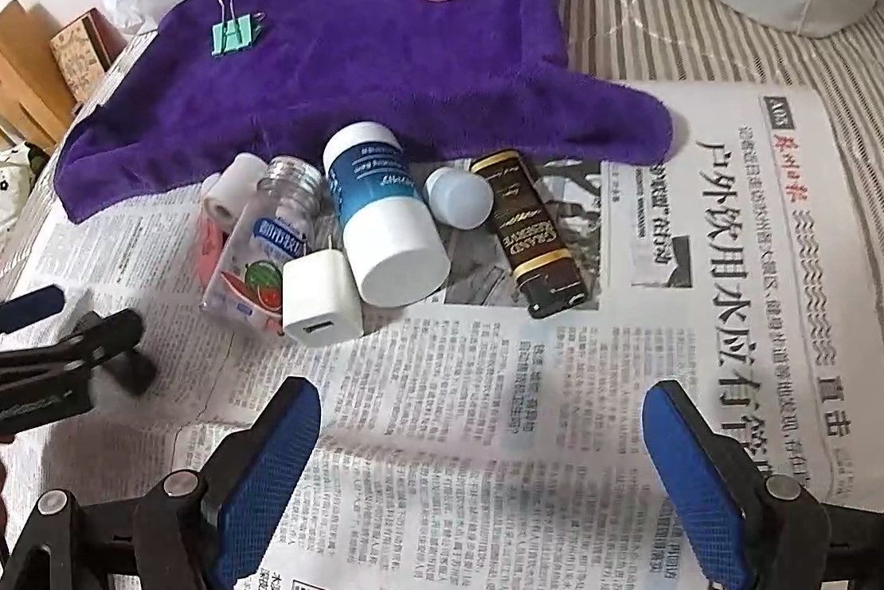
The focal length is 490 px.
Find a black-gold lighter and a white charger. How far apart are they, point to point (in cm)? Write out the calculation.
Black-gold lighter: pixel (536, 232), depth ≈ 18.8 cm
White charger: pixel (320, 299), depth ≈ 17.5 cm
Gap in the image plane ≈ 8.5 cm
Depth gap = 18.8 - 17.5 = 1.3 cm
Distance = √(gap in the image plane² + depth gap²) = √(8.5² + 1.3²) = 8.6 cm
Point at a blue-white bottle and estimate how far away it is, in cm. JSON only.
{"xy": [381, 210], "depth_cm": 17.7}
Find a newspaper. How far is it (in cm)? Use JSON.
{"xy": [551, 430], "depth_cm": 15.5}
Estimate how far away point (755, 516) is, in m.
0.06
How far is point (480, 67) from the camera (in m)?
0.25
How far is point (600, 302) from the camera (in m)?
0.18
